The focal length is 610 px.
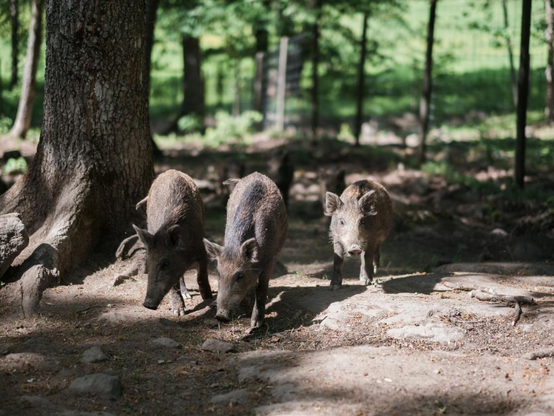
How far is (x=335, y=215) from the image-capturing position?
652 cm

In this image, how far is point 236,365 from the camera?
4.57 m

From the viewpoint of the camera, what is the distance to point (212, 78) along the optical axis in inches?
1094

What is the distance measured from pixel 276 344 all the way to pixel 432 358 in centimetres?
130

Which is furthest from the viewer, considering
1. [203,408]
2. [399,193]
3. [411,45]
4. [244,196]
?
[411,45]

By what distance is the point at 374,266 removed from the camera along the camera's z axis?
7.55 metres

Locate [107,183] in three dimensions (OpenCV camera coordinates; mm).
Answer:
(-1875, -270, 6741)

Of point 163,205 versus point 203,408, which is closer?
point 203,408

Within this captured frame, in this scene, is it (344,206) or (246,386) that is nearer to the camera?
(246,386)

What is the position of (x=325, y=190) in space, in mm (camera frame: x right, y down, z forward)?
(870, -307, 10905)

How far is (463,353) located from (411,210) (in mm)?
5578

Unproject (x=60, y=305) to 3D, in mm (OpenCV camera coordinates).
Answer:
(-2036, 913, 5727)

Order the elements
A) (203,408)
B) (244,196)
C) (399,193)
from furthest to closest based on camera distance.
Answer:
1. (399,193)
2. (244,196)
3. (203,408)

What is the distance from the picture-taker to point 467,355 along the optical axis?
182 inches

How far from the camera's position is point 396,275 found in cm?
739

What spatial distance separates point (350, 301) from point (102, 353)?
2305 mm

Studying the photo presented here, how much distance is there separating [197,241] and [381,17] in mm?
12236

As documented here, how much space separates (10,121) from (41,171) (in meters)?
10.2

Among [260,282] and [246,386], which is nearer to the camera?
[246,386]

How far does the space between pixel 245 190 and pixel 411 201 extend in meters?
5.89

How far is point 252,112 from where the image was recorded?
18.2m

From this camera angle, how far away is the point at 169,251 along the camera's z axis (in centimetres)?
572

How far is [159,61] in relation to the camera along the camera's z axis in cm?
2326
